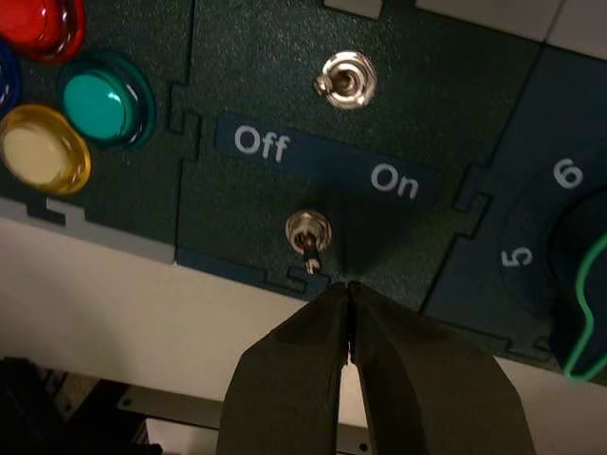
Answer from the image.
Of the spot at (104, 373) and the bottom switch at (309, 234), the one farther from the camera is the spot at (104, 373).
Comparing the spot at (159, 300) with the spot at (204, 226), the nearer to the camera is the spot at (204, 226).
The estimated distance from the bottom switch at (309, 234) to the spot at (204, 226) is 4.2 cm.
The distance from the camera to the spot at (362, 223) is 14.4 cm.
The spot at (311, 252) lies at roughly 13.4 cm from the camera.
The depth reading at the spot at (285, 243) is 15.4 cm.
